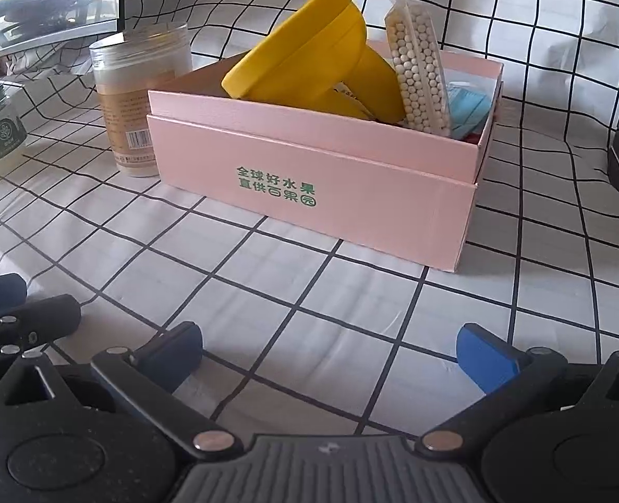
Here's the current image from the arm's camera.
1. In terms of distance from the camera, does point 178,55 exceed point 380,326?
Yep.
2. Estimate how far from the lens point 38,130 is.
About 366mm.
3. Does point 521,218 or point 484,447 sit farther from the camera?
Point 521,218.
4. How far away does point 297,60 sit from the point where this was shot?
About 173mm.
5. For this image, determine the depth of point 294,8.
About 349mm.
